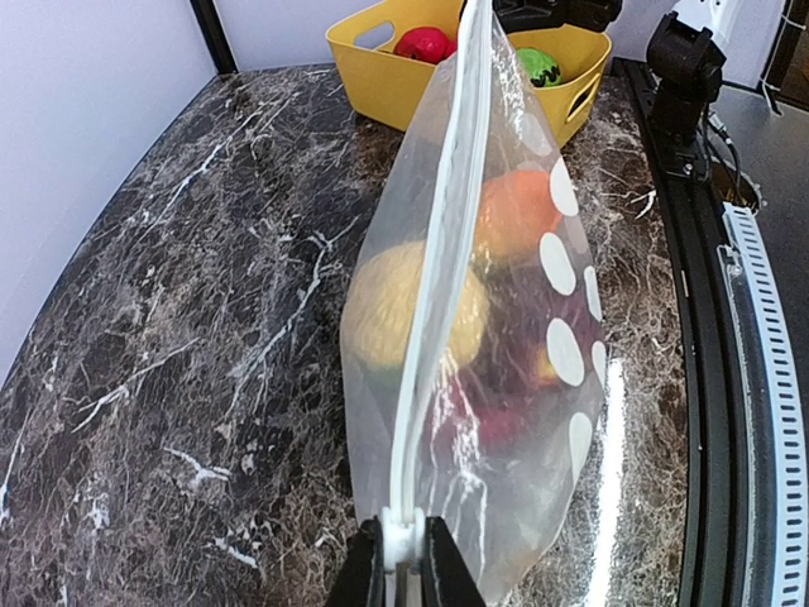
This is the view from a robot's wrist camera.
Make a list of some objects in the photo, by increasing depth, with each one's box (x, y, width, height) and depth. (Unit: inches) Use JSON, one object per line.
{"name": "orange fruit", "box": [474, 171, 87, 93], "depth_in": 6.4}
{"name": "green fruit", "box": [517, 48, 44, 39], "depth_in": 17.0}
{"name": "yellow plastic basket", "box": [326, 0, 286, 147], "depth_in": 17.1}
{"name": "red fruit", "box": [394, 27, 56, 37], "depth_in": 19.8}

